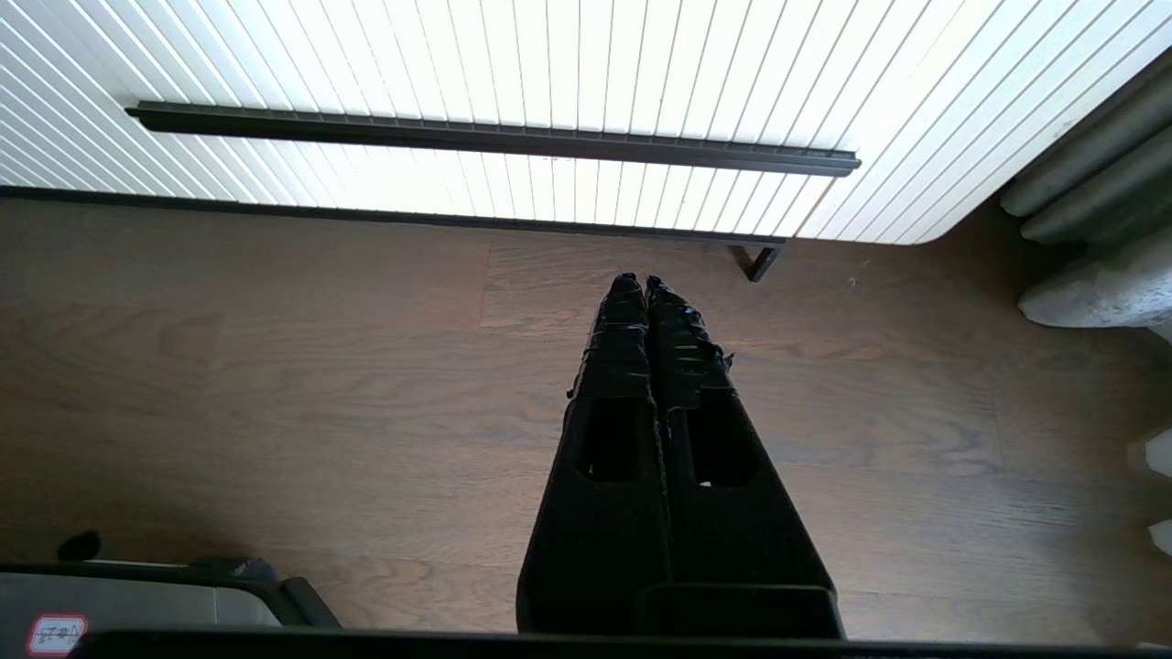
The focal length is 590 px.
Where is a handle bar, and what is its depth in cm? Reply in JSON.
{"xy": [495, 140], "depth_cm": 49.1}
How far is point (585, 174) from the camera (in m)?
0.545
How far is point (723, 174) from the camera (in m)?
0.527
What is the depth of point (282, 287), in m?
0.731
